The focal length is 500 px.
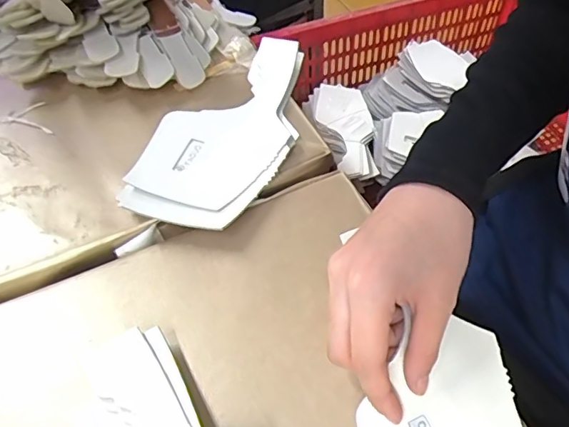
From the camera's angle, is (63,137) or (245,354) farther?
(63,137)

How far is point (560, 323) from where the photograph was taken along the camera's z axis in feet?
1.068

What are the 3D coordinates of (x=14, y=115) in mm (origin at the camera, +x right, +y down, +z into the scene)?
(-212, -78, 410)

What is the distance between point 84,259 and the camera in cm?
34.1

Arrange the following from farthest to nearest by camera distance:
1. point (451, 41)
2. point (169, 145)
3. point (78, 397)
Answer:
point (451, 41), point (169, 145), point (78, 397)

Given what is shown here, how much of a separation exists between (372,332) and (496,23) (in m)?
0.857

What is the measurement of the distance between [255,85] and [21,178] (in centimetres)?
19.0

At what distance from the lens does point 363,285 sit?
0.803 feet

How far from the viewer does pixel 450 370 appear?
11.21 inches

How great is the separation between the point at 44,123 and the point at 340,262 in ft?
0.907

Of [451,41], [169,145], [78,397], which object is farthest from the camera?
[451,41]

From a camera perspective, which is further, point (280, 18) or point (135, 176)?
point (280, 18)

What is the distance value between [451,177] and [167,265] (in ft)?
0.625

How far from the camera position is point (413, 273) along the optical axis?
250mm

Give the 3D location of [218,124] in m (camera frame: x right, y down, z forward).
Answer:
(-0.051, -0.069, 0.391)

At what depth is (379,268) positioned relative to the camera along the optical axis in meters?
0.247

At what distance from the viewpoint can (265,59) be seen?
423 millimetres

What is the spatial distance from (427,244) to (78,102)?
0.312m

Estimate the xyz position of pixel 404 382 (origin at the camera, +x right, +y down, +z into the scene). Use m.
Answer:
(0.068, 0.095, 0.276)

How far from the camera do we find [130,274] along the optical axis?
0.334 meters

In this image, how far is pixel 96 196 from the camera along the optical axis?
36.5cm

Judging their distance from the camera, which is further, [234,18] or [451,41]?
[451,41]

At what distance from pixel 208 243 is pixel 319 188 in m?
0.091
